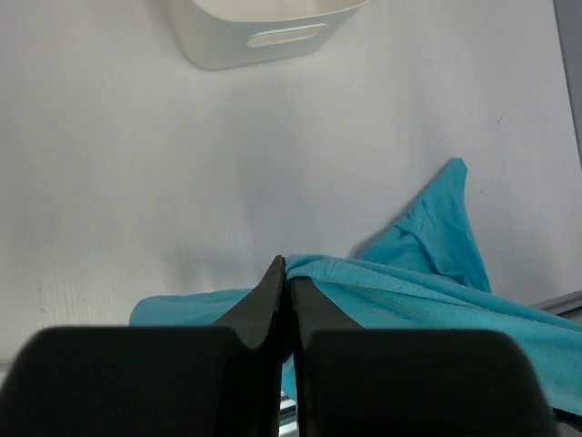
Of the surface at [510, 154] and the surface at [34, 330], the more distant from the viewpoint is the surface at [510, 154].
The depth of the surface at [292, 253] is 42.0 centimetres.
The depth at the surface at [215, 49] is 34.8 centimetres.
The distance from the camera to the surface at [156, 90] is 38.1 centimetres.
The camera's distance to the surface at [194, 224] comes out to 38.4 centimetres.
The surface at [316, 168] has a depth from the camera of 43.9 centimetres.
